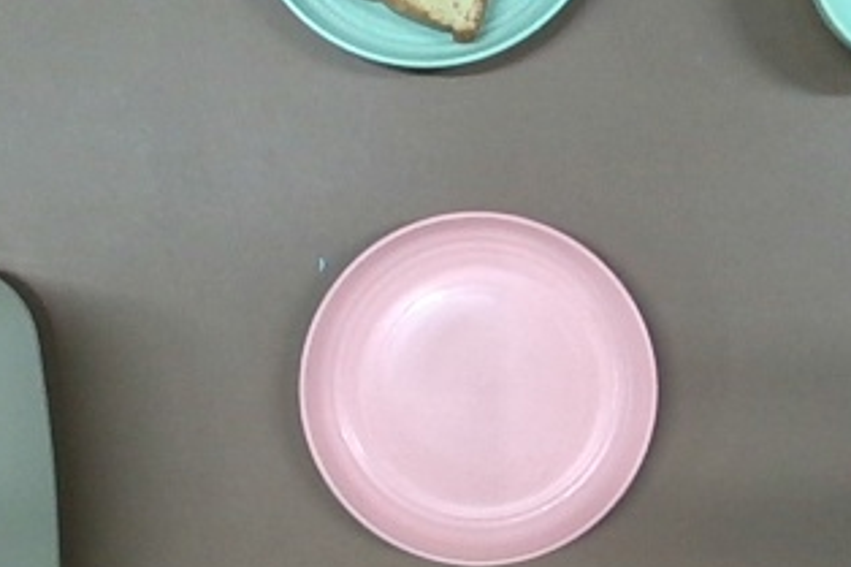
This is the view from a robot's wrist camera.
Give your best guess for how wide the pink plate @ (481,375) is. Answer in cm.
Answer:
~20.2 centimetres.
